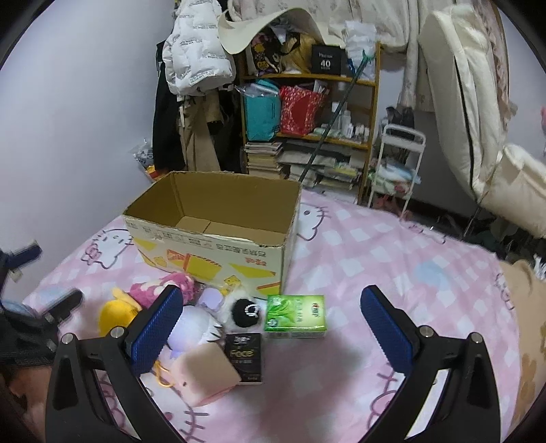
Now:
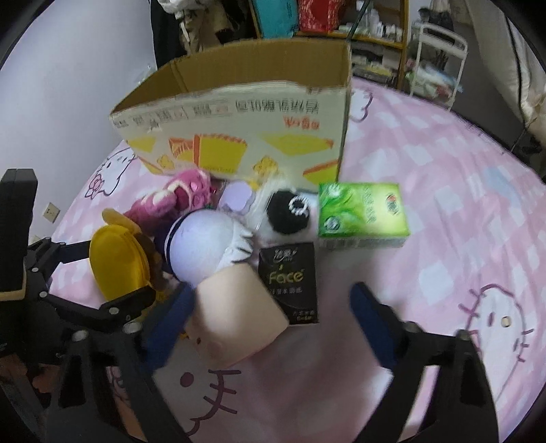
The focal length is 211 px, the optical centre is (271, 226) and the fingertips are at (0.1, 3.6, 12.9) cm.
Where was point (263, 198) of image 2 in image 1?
[229, 303]
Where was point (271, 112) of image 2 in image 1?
[237, 253]
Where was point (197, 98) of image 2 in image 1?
[192, 234]
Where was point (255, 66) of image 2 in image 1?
[233, 193]
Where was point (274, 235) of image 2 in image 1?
[235, 327]
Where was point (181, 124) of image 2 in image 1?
[178, 244]
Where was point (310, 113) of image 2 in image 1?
[261, 257]
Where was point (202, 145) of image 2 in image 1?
[190, 260]
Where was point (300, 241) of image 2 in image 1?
[252, 331]
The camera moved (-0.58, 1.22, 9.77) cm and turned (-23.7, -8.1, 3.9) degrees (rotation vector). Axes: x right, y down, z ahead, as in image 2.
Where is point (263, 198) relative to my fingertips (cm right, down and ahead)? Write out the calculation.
Match in image 1: (229, 303)
Lens distortion: too large to triangulate
Estimated depth ≈ 17.9 cm
Right of the camera = (x − centre x) × depth / focal length = (263 − 271) × 17.9 / 211 = -0.7 cm
Down from the camera = (y − centre y) × depth / focal length = (198 − 226) × 17.9 / 211 = -2.4 cm
Offset = (right, down, depth) − fingertips = (-0.7, -2.4, 17.9) − (0.1, 3.6, 12.9) = (-0.8, -6.0, 5.0) cm
Between the fingers? no
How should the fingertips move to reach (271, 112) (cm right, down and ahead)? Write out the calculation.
Match in image 1: (237, 253)
Lens distortion: too large to triangulate
Estimated depth ≈ 12.4 cm
Right of the camera ≈ 0.0 cm
Down from the camera ≈ -7.5 cm
Offset = (right, down, depth) − fingertips = (0.0, -7.5, 12.4) − (0.1, 3.6, 12.9) = (-0.1, -11.1, -0.5) cm
Between the fingers? no
